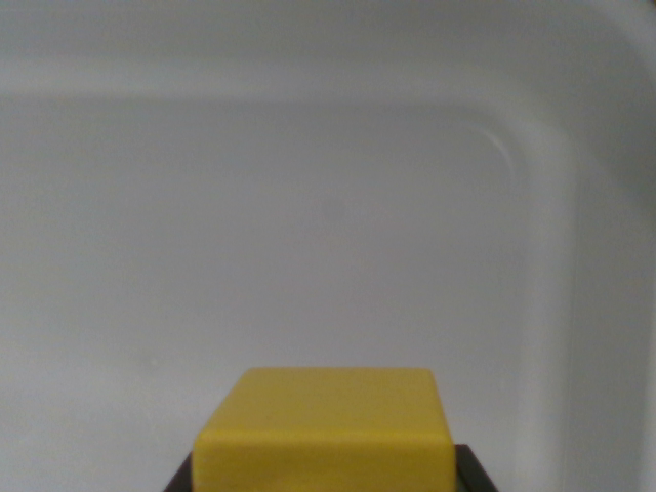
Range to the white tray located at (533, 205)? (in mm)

373

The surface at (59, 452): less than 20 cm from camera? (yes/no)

no

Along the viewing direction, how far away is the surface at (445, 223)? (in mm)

382

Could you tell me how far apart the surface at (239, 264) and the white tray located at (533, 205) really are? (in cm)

18.4

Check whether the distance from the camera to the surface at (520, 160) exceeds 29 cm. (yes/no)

yes

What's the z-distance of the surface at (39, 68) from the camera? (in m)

0.404

